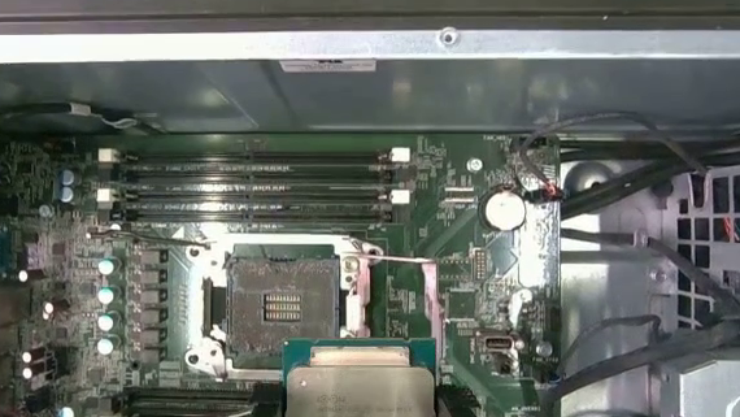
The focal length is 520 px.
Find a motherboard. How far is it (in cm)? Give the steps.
Location: (170, 256)
Edge pixels: (10, 319), (559, 309)
Apparent span = √((559 - 10)² + (319 - 309)²) = 549 px
Physical span ≈ 28.4 cm
Distance = focal length × physical span / apparent span = 520 × 28.4 / 549 = 26.9 cm
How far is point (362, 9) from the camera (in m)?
0.121
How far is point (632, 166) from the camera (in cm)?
27.8
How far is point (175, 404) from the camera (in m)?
0.269
